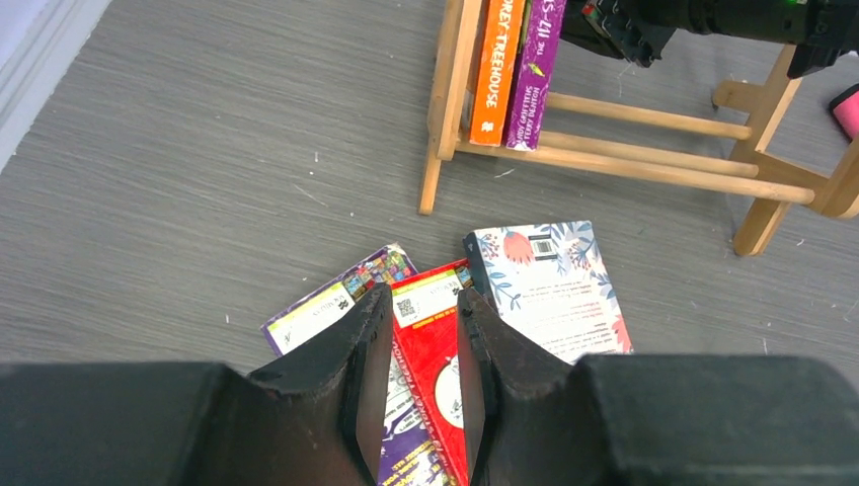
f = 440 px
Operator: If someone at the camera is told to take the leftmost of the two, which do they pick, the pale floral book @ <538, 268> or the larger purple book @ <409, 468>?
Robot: the larger purple book
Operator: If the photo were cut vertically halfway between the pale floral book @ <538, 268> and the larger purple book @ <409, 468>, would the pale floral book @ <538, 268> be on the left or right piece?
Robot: right
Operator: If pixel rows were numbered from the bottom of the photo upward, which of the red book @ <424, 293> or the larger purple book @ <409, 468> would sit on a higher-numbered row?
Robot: the red book
